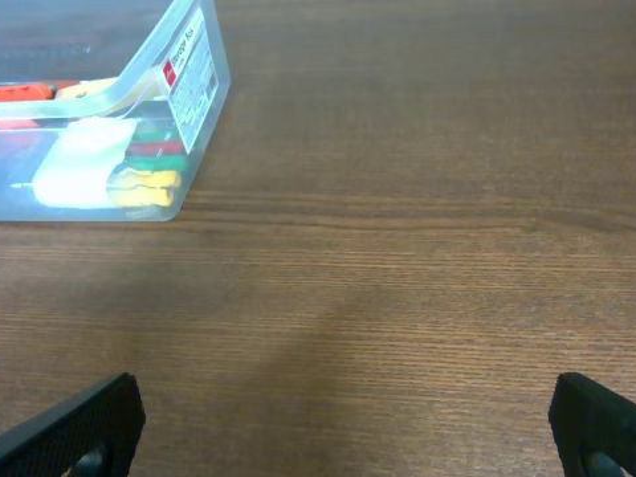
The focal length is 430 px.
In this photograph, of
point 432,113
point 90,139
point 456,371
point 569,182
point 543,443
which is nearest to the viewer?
point 543,443

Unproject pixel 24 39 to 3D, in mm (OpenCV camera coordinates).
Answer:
(-241, -164, 363)

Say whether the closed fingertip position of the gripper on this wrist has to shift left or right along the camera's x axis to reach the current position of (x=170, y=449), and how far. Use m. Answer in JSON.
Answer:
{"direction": "left", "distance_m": 0.072}

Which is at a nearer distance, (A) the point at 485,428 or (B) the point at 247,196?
(A) the point at 485,428

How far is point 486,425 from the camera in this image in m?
0.188

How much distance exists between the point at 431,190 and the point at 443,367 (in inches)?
4.66

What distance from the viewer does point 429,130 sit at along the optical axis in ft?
1.024

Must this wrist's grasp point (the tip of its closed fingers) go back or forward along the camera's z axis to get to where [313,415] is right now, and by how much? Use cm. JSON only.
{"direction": "forward", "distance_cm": 10.6}

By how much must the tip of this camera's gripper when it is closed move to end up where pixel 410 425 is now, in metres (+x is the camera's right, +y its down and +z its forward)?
(0.037, 0.051, 0.098)

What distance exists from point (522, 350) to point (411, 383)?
0.190 ft

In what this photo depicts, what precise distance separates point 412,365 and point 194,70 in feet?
0.741

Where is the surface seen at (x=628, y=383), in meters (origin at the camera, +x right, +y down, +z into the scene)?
(0.144, 0.067, 0.190)

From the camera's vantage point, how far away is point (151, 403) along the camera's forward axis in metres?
0.214

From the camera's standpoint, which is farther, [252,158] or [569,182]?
[252,158]

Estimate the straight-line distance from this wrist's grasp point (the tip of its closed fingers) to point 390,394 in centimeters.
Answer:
11.8

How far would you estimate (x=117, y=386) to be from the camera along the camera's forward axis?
0.089 metres

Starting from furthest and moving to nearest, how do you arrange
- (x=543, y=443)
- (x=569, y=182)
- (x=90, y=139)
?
(x=90, y=139) > (x=569, y=182) > (x=543, y=443)

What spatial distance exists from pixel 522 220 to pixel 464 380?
10.9 cm

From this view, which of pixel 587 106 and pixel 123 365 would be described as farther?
pixel 587 106

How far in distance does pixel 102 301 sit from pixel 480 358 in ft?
0.690

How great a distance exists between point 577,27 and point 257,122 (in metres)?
0.303

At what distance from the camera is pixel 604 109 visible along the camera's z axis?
0.305 metres

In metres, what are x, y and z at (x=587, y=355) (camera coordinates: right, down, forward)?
(0.131, 0.057, 0.201)

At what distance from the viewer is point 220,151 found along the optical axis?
1.062ft

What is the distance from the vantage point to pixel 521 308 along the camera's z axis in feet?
0.721

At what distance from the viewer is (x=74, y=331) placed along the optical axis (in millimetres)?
244

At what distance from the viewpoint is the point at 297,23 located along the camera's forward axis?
43.3 centimetres
